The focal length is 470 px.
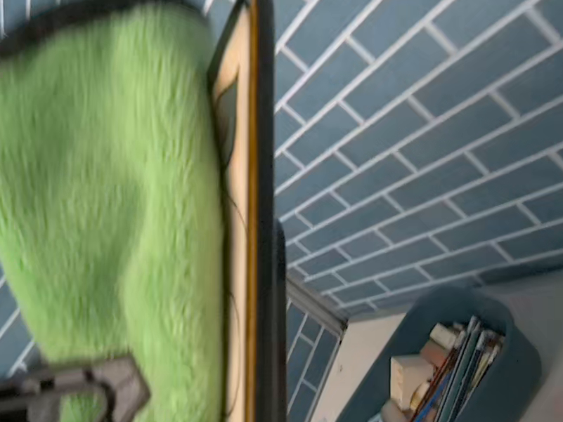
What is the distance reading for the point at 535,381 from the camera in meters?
0.47

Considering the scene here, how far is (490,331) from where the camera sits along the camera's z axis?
532 mm

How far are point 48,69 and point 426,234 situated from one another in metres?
0.56

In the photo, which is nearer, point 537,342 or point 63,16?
point 63,16

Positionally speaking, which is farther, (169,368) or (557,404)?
(557,404)

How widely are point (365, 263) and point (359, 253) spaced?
20mm

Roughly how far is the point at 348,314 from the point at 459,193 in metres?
0.38

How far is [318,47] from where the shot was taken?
488mm

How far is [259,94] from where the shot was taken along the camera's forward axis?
0.09m

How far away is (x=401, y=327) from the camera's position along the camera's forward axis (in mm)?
588

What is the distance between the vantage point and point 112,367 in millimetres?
134

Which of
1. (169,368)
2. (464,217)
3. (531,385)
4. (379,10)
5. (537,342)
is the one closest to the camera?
(169,368)

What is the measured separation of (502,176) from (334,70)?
0.20 m

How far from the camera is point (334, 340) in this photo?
0.85m

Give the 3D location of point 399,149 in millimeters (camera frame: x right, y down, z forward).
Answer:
(128, -61, 539)

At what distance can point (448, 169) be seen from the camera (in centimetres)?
53.1

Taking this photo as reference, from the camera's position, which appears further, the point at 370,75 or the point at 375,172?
the point at 375,172

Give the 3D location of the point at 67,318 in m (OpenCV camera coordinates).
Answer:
(-0.065, 0.030, 0.136)

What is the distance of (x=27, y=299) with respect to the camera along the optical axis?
0.436 ft

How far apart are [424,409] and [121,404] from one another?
46.7 centimetres

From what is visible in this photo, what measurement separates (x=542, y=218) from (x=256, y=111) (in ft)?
1.70

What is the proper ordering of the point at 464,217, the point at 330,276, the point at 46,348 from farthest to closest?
the point at 330,276 > the point at 464,217 > the point at 46,348

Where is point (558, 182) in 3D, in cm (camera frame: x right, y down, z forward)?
(26.7, -2.4, 48.6)
